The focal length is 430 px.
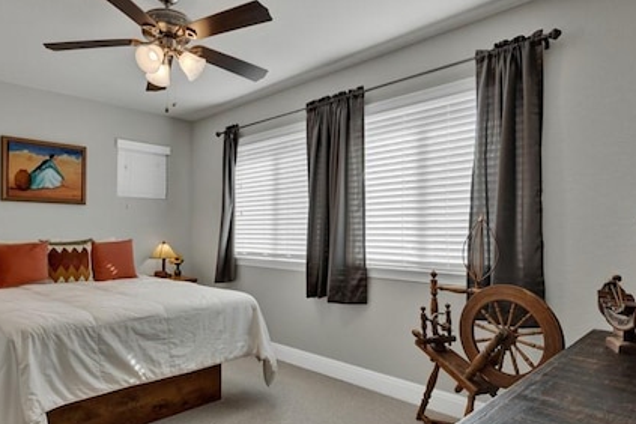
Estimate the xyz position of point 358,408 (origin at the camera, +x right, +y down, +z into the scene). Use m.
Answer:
(0.26, 1.35, 2.95)

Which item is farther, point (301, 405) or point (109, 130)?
point (109, 130)

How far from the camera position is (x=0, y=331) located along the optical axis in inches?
77.0

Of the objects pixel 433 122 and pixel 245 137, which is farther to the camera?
pixel 245 137

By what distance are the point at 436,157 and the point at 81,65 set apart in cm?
291

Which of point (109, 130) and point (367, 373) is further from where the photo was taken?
point (109, 130)

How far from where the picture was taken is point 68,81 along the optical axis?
377 cm

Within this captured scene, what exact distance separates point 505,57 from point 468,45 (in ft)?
1.10

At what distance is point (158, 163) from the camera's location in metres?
4.91

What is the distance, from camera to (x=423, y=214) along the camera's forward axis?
320cm

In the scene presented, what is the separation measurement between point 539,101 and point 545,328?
1.35 meters

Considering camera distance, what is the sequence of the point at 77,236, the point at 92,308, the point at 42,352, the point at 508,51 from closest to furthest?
the point at 42,352, the point at 92,308, the point at 508,51, the point at 77,236

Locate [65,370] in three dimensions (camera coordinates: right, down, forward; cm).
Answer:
(-131, 82, 202)

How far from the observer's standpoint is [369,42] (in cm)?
331

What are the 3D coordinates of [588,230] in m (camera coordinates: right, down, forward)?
(1.43, 0.11, 2.55)

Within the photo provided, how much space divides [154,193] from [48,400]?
3.21 meters

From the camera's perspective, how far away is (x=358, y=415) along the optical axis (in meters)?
2.82

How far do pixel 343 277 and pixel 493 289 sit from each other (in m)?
1.42

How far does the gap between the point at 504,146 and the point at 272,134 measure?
2.21 metres

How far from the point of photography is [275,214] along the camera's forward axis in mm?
4276

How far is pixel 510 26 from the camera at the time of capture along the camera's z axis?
290 centimetres

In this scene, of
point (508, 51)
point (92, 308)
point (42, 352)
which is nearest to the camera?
point (42, 352)

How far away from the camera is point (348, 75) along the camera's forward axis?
3.72 m
